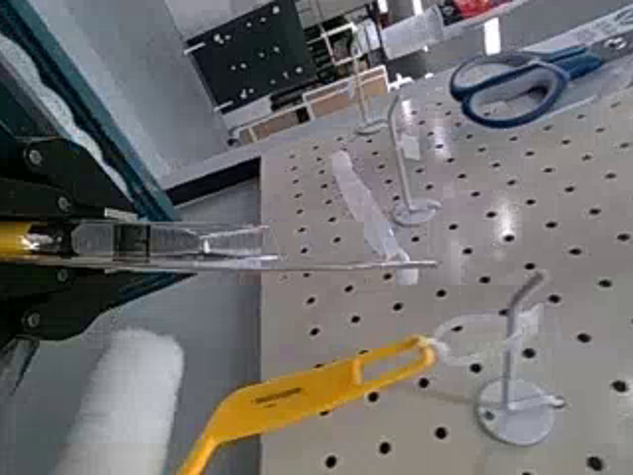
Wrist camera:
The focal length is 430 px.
is the camera less than 40 mm away from the spot at pixel (44, 258)
Nope
Tell me how far into the scene the spot at pixel (295, 94) sits, measured from the camera. No need to be exact.
4538 mm
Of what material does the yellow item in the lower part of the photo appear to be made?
Apparently plastic.
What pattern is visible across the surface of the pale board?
The surface bears a regular pattern of small, dark, round holes.
Could you estimate how far the yellow handle at (285, 406) is from the camera? No need to be exact.
172 mm
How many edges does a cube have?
A cube has twelve edges.
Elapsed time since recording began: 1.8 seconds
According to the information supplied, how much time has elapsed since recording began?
The elapsed time is 1.8 seconds.
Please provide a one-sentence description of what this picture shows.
The picture shows a pale board fitted with metal hooks, with a yellow item hanging from one hook, a pair of blue-handled scissors nearby, and part of a gripper at the left.
